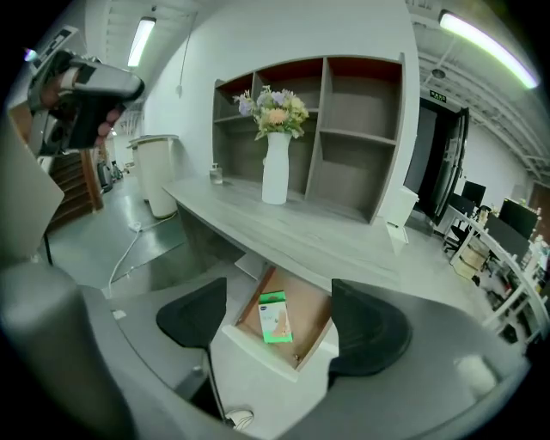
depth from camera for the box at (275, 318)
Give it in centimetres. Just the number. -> 26.9
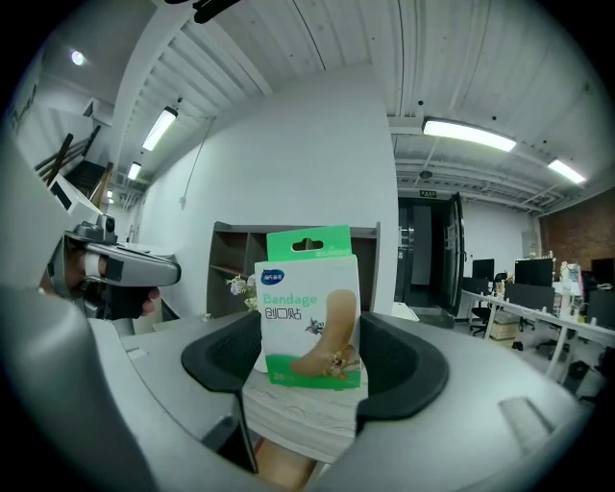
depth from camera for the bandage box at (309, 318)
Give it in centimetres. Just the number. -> 8.4
